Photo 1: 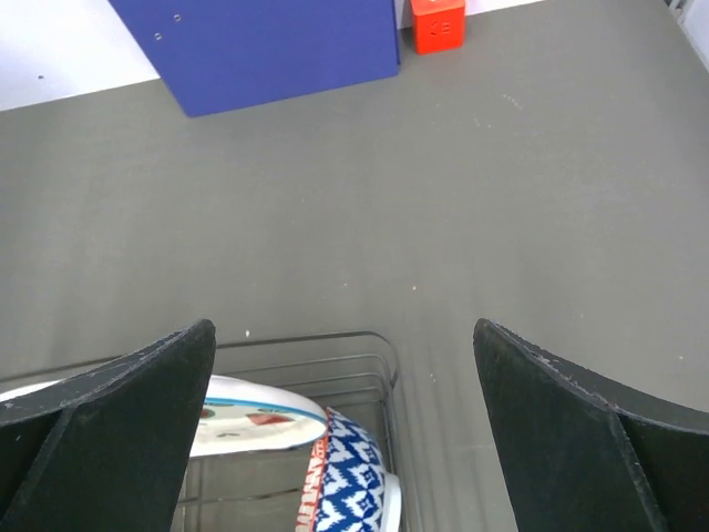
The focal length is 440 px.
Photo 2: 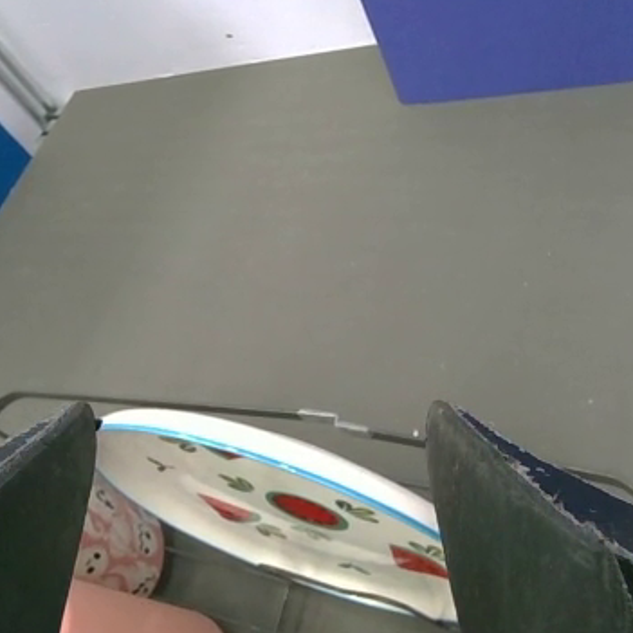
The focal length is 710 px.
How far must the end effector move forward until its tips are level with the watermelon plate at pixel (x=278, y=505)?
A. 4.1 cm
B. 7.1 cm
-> B. 7.1 cm
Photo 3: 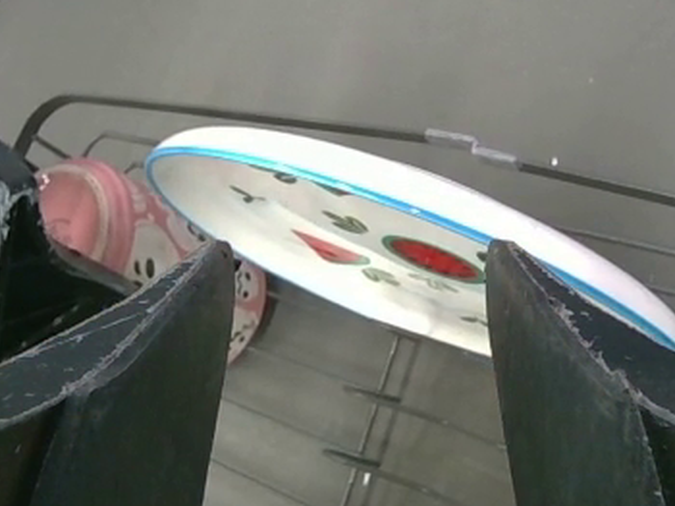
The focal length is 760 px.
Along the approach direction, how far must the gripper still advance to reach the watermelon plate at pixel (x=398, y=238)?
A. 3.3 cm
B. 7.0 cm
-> B. 7.0 cm
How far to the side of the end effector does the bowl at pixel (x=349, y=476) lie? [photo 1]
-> 0.1 cm to the right
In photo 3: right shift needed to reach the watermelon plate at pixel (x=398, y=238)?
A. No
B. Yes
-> B. Yes
